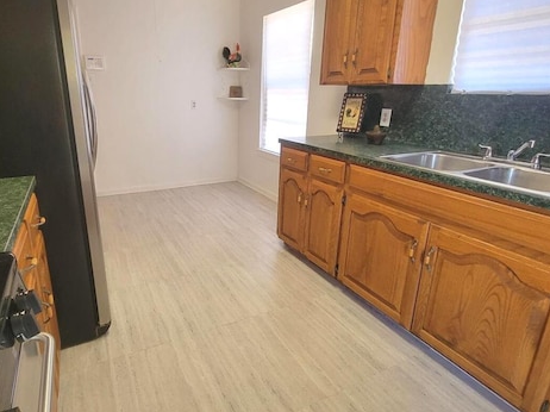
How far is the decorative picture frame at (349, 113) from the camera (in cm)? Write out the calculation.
Opposite edges: (356, 92), (348, 133)
Physical span ≈ 32.5 cm
Apparent span = √((356 - 348)² + (133 - 92)²) = 42 px
Focal length ≈ 320 px
Depth = focal length × physical span / apparent span = 320 × 32.5 / 42 = 247.6 cm
